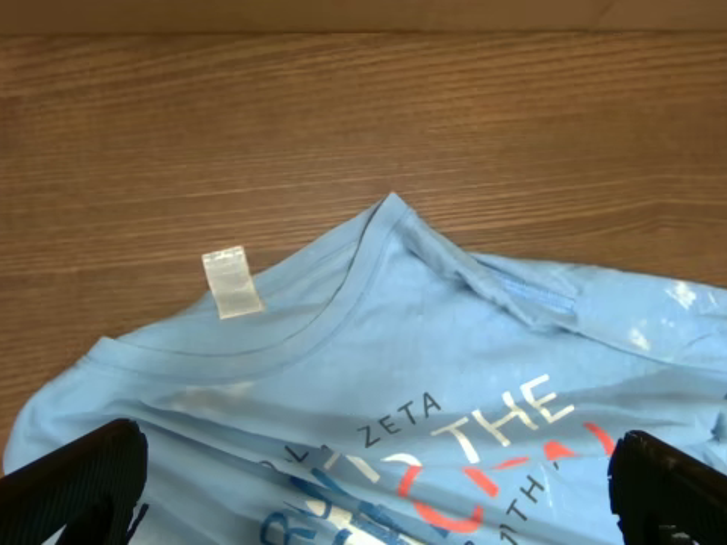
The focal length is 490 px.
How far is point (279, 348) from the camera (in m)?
0.312
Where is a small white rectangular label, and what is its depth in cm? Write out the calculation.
Location: (226, 265)
Endpoints: (221, 250), (242, 313)
Apparent size = √((242 − 221)² + (313 − 250)²) = 66 px
True size ≈ 4.4 cm
Distance = focal length × true size ÷ apparent size = 490 × 4.4 ÷ 66 = 32.7 cm
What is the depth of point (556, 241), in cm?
36.6
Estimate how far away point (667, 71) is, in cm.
41.5
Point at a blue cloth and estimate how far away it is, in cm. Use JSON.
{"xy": [402, 411], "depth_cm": 31.9}
